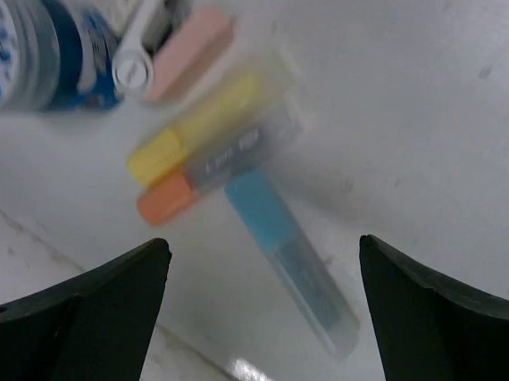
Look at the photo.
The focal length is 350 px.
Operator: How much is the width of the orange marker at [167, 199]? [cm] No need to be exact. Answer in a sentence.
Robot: A gripper closing on the orange marker at [167, 199] needs an opening of about 2 cm.
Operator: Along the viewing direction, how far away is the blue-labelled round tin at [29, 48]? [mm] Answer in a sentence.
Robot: The blue-labelled round tin at [29, 48] sits 153 mm from the camera.
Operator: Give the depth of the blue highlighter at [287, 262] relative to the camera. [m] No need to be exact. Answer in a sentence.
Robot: The blue highlighter at [287, 262] lies at roughly 0.19 m from the camera.
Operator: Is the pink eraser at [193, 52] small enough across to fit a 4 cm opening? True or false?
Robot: True.
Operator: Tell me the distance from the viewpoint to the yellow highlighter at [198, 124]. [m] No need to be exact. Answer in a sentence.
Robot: From the viewpoint of this photo, the yellow highlighter at [198, 124] is 0.19 m away.
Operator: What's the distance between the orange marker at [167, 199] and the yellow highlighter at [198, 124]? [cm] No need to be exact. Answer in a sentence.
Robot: In the real scene, the orange marker at [167, 199] and the yellow highlighter at [198, 124] are separated by 5 cm, point to point.
